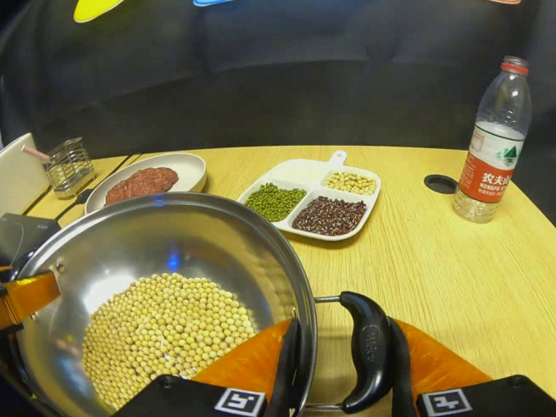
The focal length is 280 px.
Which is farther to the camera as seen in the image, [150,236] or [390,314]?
[150,236]

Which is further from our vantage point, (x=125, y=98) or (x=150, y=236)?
(x=125, y=98)

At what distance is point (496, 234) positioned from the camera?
24.8 centimetres

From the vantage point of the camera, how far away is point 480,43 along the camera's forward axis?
1.054ft

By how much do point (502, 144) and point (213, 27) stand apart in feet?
1.775

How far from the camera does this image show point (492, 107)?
0.203 metres

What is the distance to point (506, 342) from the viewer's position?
0.452 ft

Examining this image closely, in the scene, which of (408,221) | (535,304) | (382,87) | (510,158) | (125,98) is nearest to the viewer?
(535,304)

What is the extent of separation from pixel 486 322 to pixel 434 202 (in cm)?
20.8

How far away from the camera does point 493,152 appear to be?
0.217 meters

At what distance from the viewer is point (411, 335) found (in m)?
0.105

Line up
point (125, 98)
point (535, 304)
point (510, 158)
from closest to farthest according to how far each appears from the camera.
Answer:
point (535, 304), point (510, 158), point (125, 98)

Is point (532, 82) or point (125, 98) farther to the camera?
point (125, 98)

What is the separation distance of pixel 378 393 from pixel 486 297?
18.3 centimetres

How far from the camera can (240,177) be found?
0.440 meters

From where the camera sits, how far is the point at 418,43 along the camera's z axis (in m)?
0.365

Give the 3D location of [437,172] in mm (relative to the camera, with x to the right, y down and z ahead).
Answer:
(263, -70, 393)

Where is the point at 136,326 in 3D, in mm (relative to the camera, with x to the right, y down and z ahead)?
(-136, 116, 201)

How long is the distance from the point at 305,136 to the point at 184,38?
0.364 m

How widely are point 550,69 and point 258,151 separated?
677mm

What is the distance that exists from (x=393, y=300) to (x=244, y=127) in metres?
0.471

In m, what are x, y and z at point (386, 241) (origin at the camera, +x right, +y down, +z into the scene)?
(0.116, 0.042, 0.274)

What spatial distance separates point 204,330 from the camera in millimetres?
197
